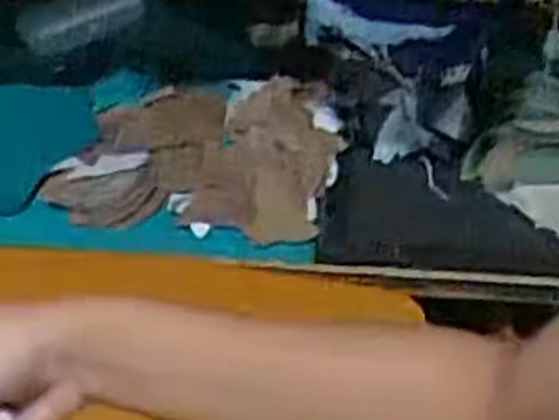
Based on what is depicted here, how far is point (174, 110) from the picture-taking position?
113.6 centimetres

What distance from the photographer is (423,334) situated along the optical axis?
463 millimetres

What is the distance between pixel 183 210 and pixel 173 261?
75 millimetres

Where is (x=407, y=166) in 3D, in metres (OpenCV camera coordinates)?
(0.135, -0.046, 1.066)

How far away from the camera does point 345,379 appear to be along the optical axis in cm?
45.5

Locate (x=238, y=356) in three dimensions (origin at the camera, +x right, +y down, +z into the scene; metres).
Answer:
(-0.019, 0.066, 0.454)

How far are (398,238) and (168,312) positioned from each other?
581mm

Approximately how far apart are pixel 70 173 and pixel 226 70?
1.132 ft

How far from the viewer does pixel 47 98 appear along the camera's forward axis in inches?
44.95

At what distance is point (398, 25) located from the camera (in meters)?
0.828

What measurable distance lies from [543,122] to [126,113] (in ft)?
1.502

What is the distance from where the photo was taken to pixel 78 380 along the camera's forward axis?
43.2 centimetres

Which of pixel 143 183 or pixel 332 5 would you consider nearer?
pixel 332 5

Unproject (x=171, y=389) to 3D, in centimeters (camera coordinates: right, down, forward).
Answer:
(-4.8, 7.9, 44.0)

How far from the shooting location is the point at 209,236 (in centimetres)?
100.5

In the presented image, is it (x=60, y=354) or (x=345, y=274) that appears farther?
(x=345, y=274)

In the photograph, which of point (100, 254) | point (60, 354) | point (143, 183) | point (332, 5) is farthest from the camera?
point (143, 183)

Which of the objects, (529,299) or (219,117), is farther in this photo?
(219,117)

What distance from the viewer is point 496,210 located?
1.032 m

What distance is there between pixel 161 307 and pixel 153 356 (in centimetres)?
2.3

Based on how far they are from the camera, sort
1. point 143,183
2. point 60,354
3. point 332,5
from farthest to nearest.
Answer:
point 143,183 > point 332,5 > point 60,354

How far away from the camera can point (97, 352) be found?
1.419 ft

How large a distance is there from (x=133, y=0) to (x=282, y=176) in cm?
32.9
